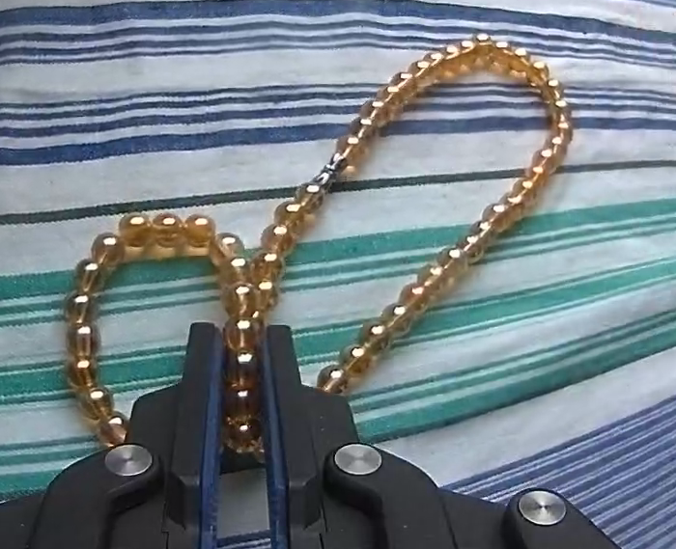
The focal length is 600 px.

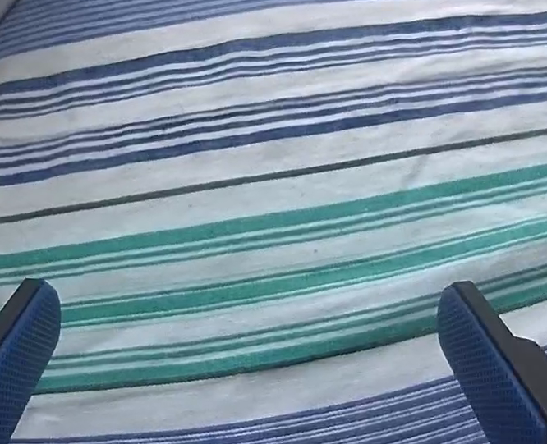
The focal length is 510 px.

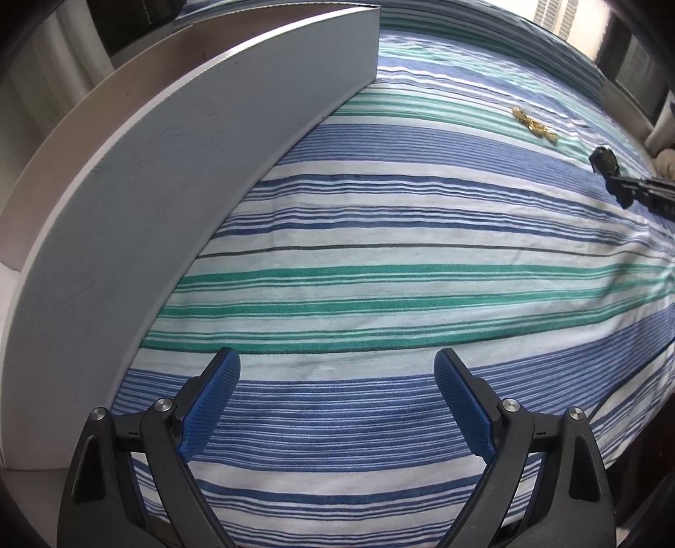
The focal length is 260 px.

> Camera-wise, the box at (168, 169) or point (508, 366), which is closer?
That's the box at (168, 169).
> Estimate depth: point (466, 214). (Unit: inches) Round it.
6 inches, roughly.
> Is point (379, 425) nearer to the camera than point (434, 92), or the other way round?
Pretty sure it's point (379, 425).
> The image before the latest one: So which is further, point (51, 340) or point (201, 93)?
Looks like point (201, 93).
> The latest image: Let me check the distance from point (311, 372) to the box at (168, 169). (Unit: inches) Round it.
It comes to 5 inches.
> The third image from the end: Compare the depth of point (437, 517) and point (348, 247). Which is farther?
Looks like point (348, 247).
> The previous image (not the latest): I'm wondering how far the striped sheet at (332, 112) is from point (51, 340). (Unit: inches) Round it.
They're about 5 inches apart.
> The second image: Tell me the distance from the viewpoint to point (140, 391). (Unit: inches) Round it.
Approximately 6 inches.
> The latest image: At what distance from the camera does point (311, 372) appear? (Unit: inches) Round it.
Looks like 5 inches.
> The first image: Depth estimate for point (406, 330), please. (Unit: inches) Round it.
It's about 6 inches away.
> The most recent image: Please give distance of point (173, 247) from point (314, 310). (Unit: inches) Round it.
Looks like 4 inches.
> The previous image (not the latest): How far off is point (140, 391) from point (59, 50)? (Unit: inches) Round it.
~5 inches
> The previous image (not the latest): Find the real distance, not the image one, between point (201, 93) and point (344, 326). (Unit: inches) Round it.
~4 inches
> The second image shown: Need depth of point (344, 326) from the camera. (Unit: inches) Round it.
About 6 inches.
